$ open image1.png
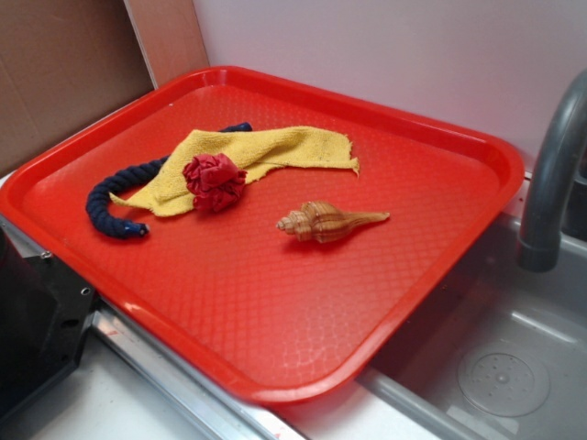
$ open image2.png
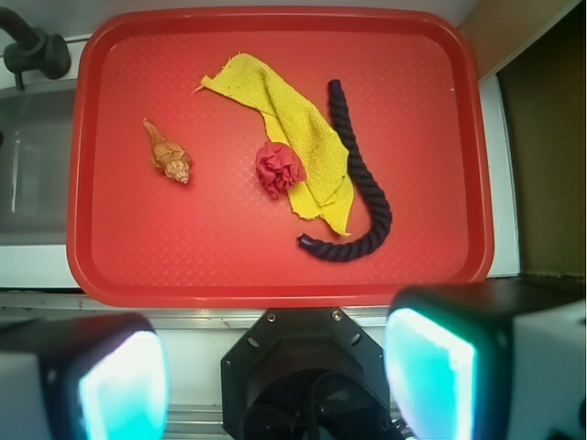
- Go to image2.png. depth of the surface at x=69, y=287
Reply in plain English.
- The range from the camera to the surface at x=69, y=287 is 31.3 centimetres.
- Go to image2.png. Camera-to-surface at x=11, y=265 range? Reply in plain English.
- The depth of the surface at x=11, y=265 is 31.6 centimetres.
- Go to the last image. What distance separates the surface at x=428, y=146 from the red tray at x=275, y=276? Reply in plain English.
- In the real scene, the surface at x=428, y=146 and the red tray at x=275, y=276 are separated by 21.2 centimetres, point to point.
